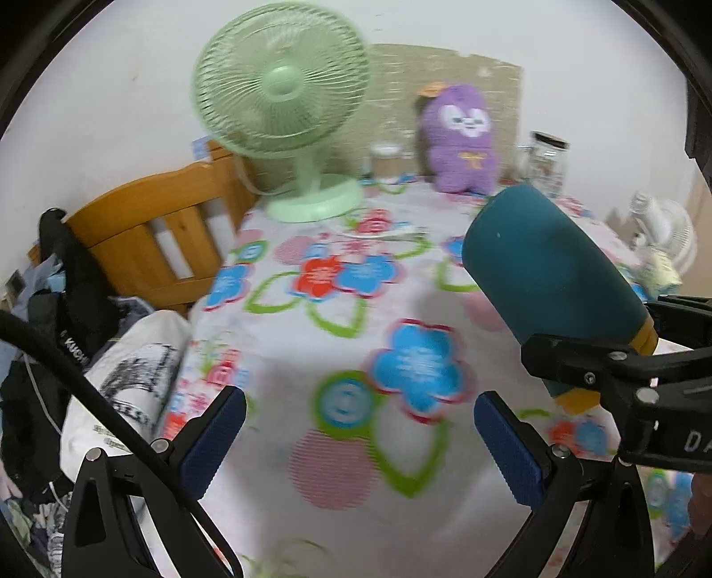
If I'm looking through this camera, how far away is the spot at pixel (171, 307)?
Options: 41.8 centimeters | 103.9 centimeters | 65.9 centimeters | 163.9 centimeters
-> 65.9 centimeters
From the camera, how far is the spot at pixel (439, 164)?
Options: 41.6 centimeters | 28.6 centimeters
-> 41.6 centimeters
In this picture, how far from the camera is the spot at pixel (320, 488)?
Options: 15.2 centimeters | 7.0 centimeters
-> 15.2 centimeters
